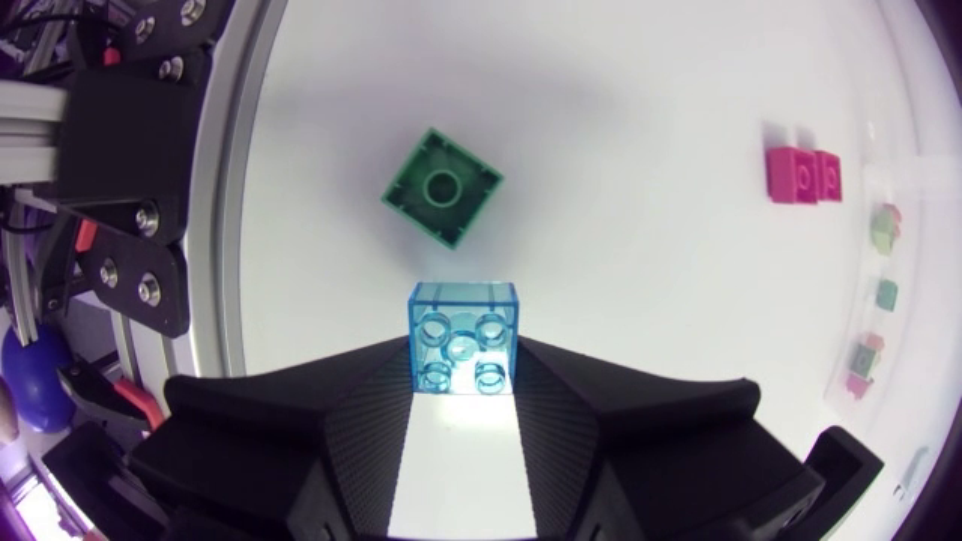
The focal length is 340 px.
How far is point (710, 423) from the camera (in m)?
0.038
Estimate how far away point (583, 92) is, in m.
0.133
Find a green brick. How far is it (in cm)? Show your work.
Pixel: (442, 187)
Endpoints: (404, 162), (477, 212)
Apparent size = sqrt((477 - 404)^2 + (212 - 162)^2) = 88 px
Real size ≈ 3.2 cm
Distance from the camera = focal length * real size / apparent size = 340 * 3.2 / 88 = 12.4 cm
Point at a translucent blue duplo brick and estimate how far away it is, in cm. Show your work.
Pixel: (462, 313)
Endpoints: (411, 338), (516, 338)
Apparent size = 516 - 411 = 105 px
Real size ≈ 3.0 cm
Distance from the camera = focal length * real size / apparent size = 340 * 3.0 / 105 = 9.7 cm
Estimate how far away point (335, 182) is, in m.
0.138
